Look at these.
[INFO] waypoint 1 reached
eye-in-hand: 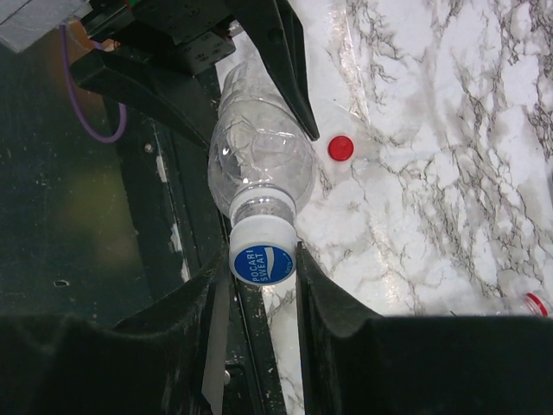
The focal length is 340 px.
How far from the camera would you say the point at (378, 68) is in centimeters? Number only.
41.4
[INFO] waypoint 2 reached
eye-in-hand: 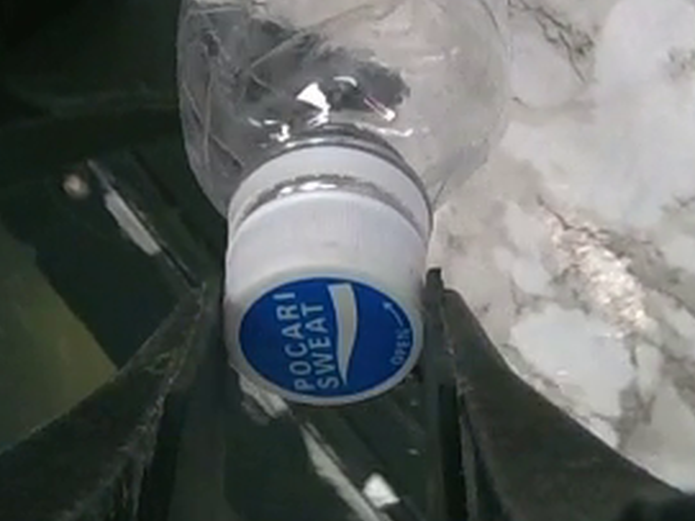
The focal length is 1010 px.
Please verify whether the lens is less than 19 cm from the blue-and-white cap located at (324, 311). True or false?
true
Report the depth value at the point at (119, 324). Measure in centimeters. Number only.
50.4
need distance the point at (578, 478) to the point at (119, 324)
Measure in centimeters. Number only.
44.4
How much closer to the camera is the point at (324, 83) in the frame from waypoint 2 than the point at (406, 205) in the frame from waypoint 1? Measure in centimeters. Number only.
26.6
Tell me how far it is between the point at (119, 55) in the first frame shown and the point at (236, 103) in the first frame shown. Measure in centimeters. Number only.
6.4
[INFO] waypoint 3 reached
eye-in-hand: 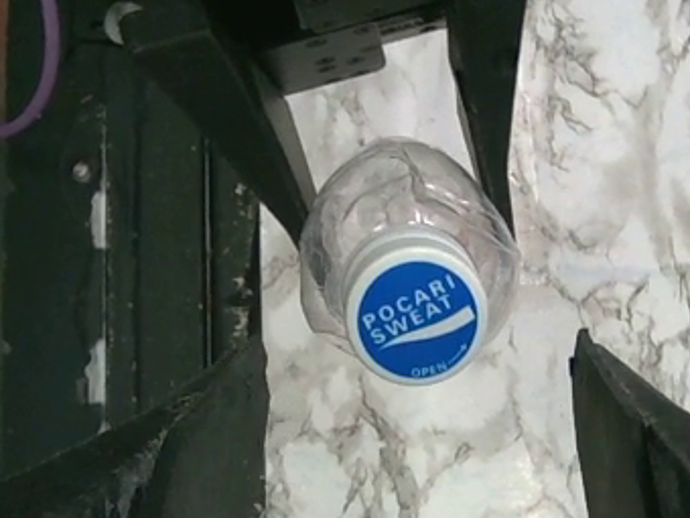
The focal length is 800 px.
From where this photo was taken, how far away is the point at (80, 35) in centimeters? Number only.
54.0
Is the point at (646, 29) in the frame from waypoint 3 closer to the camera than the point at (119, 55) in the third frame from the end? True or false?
false
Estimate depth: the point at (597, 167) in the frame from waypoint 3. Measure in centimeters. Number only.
50.9
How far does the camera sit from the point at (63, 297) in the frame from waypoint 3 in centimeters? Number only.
52.5
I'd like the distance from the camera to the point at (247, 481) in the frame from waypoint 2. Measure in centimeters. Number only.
8.2
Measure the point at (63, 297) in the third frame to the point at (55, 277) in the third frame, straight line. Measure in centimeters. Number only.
1.4
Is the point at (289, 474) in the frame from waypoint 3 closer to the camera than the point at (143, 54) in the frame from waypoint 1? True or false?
false
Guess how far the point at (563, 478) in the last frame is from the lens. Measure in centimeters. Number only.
48.8
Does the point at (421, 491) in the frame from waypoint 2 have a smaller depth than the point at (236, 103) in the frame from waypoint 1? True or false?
true
